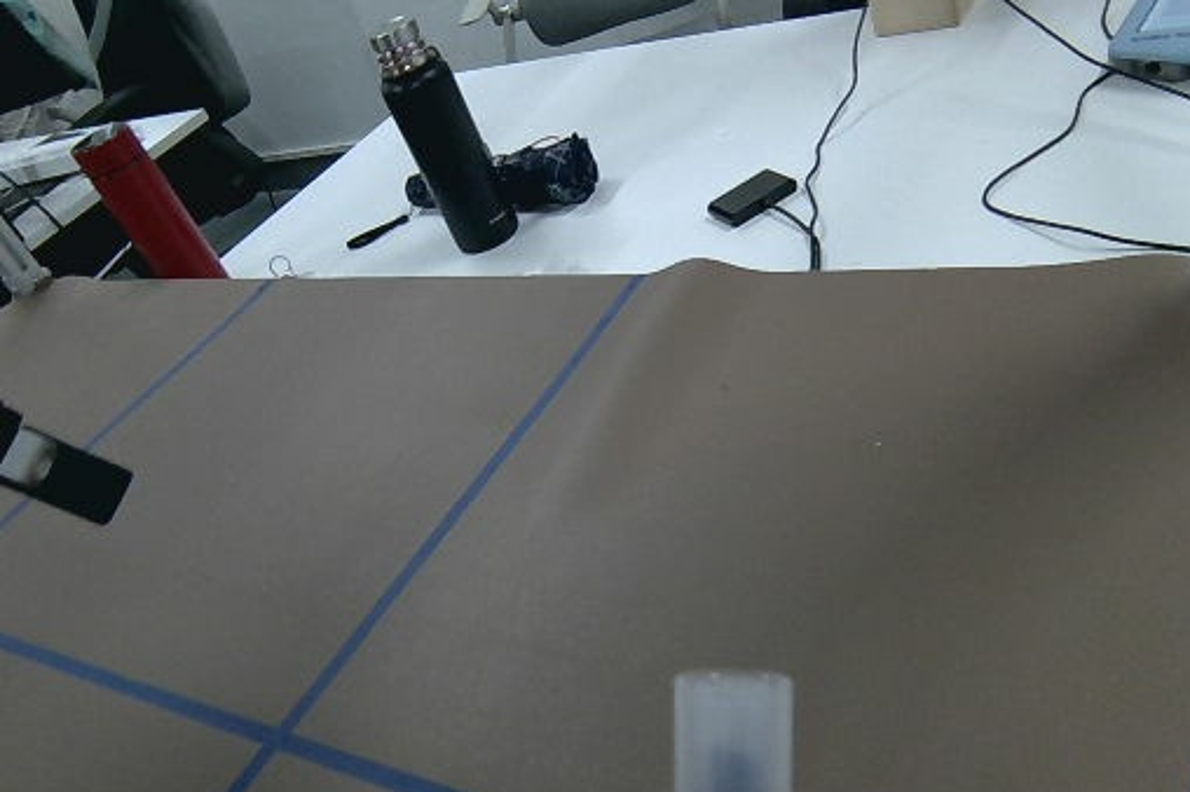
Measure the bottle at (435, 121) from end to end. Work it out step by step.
Physical size ≈ 22.6 cm
Opposite edges: (387, 25), (496, 243)
Apparent size = √((496 − 387)² + (243 − 25)²) = 244 px
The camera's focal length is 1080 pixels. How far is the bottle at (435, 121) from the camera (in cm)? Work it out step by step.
Distance from the camera = focal length × physical size / apparent size = 1080 × 22.6 / 244 = 100.0 cm
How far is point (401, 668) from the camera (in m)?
0.545
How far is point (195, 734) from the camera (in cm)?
55.9
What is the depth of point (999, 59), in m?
1.053
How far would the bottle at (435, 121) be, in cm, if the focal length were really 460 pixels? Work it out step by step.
Distance from the camera = focal length × physical size / apparent size = 460 × 22.6 / 244 = 42.6 cm
